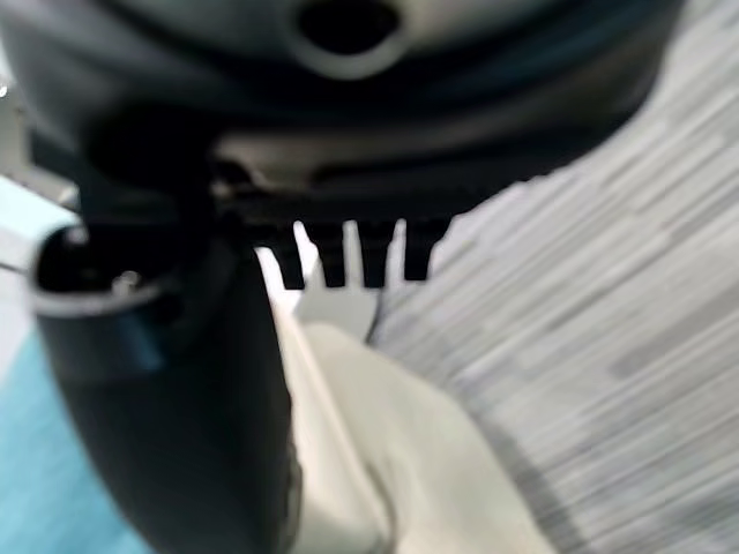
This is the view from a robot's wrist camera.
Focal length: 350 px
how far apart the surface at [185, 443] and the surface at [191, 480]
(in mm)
They're about 14 millimeters apart.

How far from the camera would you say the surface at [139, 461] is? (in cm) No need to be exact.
8 centimeters, roughly.

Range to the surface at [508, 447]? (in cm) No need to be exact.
63 centimeters or so.

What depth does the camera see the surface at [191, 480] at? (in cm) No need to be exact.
It's 9 centimeters away.

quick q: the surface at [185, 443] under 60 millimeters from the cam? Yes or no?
No.

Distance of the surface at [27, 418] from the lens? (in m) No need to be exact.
Roughly 0.20 meters from the viewpoint.

